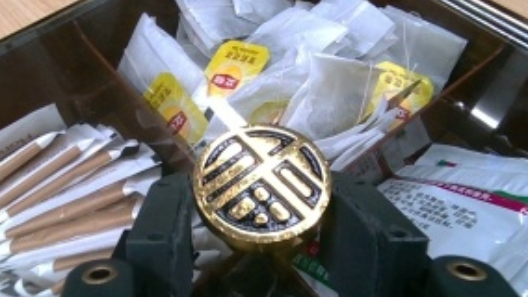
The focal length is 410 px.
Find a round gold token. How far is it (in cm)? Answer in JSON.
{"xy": [263, 186], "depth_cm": 9.2}
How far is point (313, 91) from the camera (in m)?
0.152
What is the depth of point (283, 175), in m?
0.092
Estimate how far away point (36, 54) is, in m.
0.170
